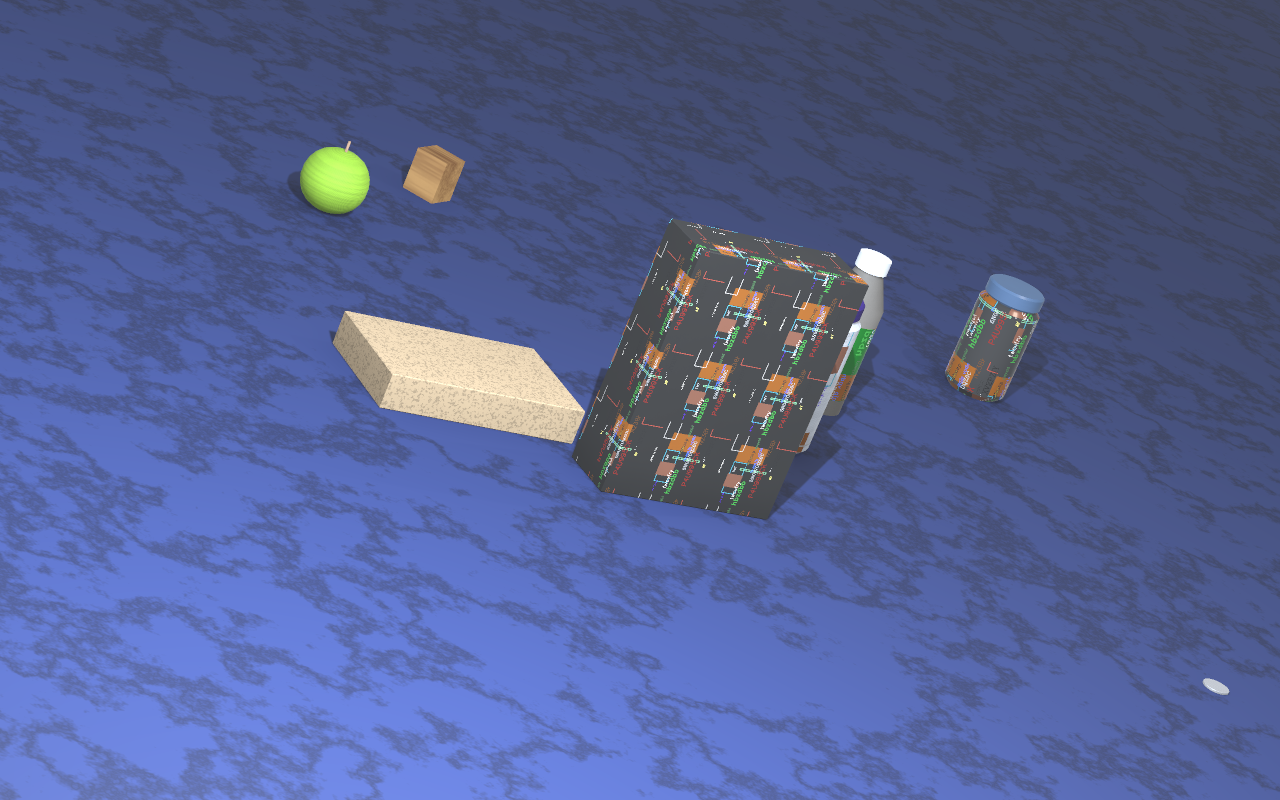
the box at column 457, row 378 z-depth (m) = 3.19
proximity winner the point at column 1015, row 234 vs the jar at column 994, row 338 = jar at column 994, row 338
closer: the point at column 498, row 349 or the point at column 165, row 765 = point at column 165, row 765
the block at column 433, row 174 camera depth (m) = 3.66
